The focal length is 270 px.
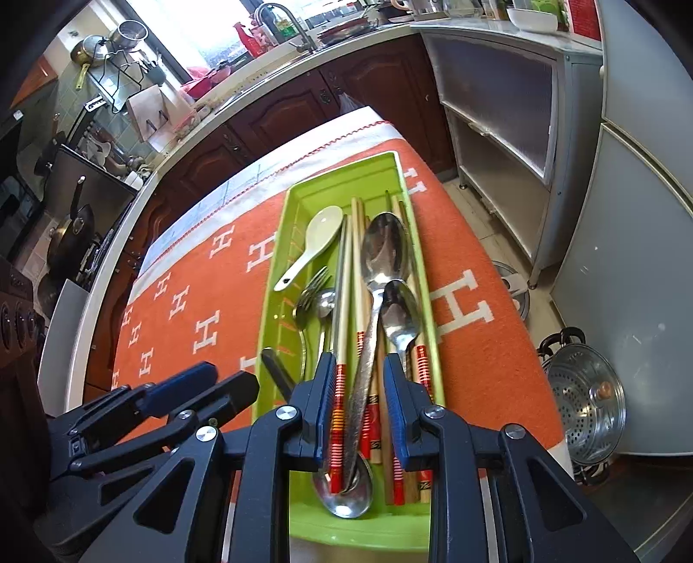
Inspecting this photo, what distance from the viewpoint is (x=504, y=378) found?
14.8 cm

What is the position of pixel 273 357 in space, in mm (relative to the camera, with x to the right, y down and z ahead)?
(-57, 40, 168)

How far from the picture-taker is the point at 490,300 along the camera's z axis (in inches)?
6.91

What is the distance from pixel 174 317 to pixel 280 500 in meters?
0.38

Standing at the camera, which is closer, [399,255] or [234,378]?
[234,378]

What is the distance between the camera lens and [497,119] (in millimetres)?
507

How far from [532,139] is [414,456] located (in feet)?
2.15

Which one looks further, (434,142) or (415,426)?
(434,142)

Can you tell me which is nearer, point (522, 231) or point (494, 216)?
point (522, 231)

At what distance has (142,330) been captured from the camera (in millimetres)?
366

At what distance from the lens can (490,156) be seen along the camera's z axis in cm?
68.8

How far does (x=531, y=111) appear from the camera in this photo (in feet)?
1.20

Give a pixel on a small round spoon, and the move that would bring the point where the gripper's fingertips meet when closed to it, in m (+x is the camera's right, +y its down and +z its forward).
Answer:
(325, 301), offset (-0.029, -0.033, 0.092)

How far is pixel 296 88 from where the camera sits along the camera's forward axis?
68.0 centimetres

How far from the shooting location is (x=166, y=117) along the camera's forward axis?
832 millimetres

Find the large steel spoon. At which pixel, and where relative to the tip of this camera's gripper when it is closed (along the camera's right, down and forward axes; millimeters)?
(386, 251), offset (19, -70, 63)

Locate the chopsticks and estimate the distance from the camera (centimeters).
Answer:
[357,269], 22.2 centimeters

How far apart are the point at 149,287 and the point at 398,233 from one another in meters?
0.53

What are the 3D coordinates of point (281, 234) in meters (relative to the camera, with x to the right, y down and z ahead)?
(-0.069, -0.057, 0.227)

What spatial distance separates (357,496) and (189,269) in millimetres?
402
